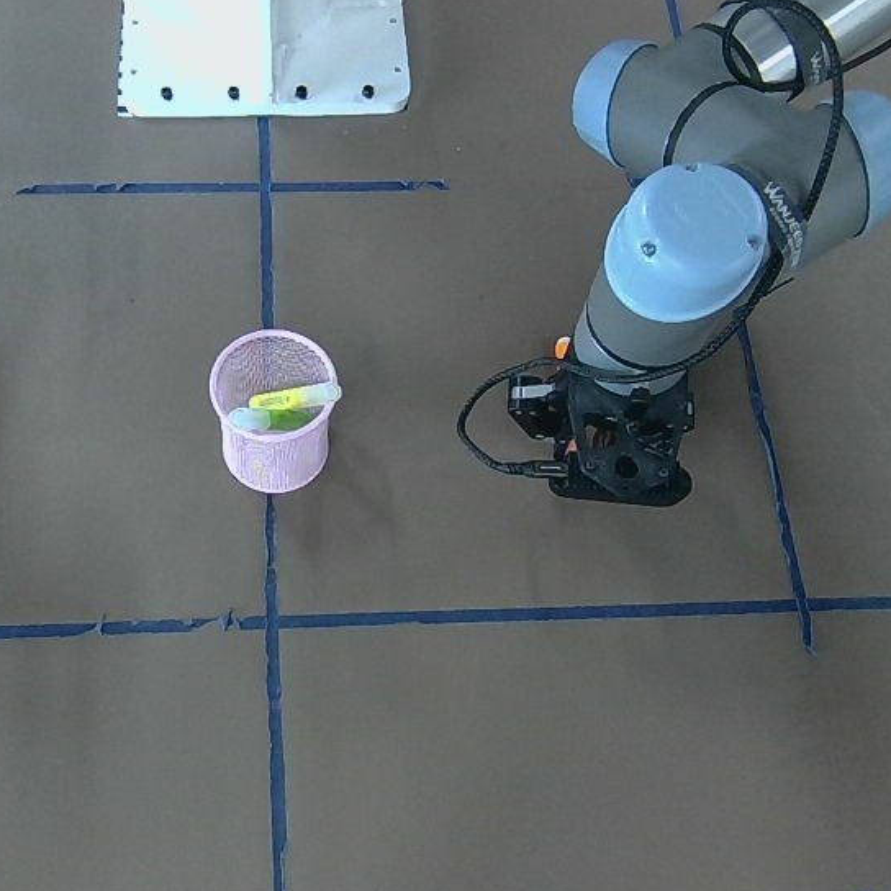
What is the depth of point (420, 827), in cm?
78.1
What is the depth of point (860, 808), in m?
0.799
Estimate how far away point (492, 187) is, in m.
1.007
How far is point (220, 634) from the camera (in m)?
0.829
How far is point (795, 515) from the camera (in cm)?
88.8
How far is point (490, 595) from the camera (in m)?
0.851
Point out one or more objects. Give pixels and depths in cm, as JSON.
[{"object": "yellow highlighter pen", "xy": [282, 398], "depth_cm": 84.2}, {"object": "pink mesh pen holder", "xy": [253, 364], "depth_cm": 85.7}]
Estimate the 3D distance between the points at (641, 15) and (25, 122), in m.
0.598
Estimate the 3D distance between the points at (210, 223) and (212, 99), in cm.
13.0
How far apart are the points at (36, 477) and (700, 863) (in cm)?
56.1
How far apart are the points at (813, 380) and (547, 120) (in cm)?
33.7
